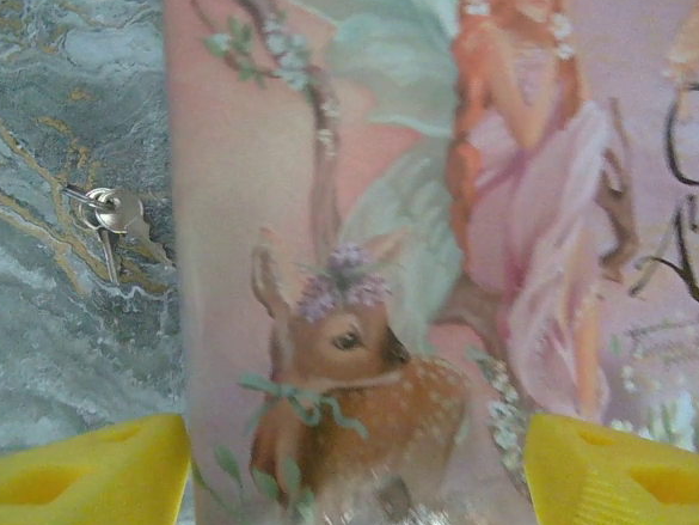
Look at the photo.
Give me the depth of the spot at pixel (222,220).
The z-distance from the camera to the spot at pixel (222,220) is 8.1 centimeters.
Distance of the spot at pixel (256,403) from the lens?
Along the camera's viewing axis, the spot at pixel (256,403) is 8.3 centimeters out.
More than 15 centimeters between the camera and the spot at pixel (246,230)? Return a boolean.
False
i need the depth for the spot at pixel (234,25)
Relative to the camera, the spot at pixel (234,25) sits at a depth of 8.0 centimeters.
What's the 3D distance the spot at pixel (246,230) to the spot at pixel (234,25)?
The spot at pixel (246,230) and the spot at pixel (234,25) sit about 3.5 centimeters from each other.
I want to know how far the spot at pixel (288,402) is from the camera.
The range from the camera to the spot at pixel (288,402) is 8.5 centimeters.
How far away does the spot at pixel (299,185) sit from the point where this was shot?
The depth of the spot at pixel (299,185) is 8.4 centimeters.
